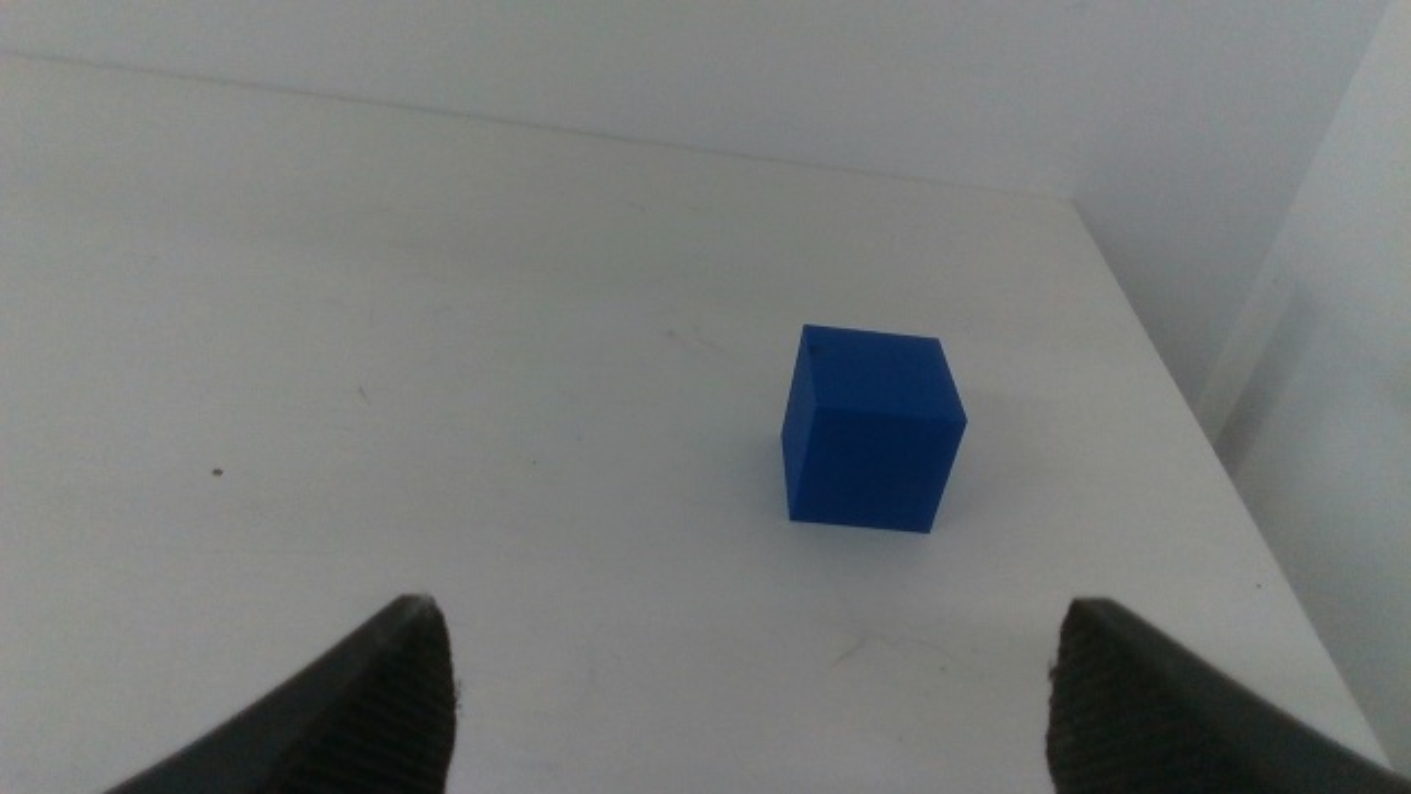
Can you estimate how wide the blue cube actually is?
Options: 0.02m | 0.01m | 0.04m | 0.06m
0.06m

